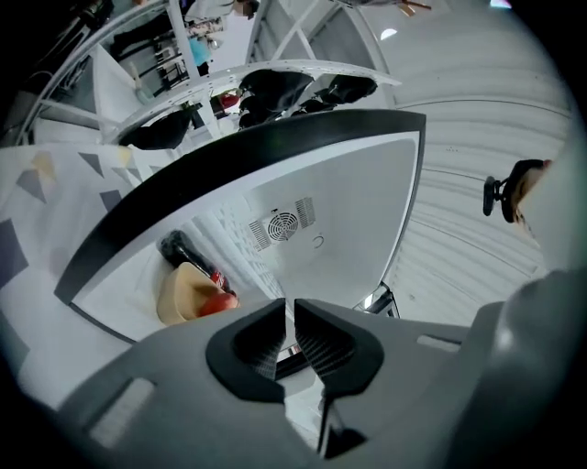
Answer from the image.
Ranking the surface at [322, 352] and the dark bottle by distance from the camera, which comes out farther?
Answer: the dark bottle
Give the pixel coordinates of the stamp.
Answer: not in view
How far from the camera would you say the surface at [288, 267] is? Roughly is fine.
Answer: 45 centimeters
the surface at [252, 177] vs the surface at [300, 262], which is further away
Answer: the surface at [300, 262]
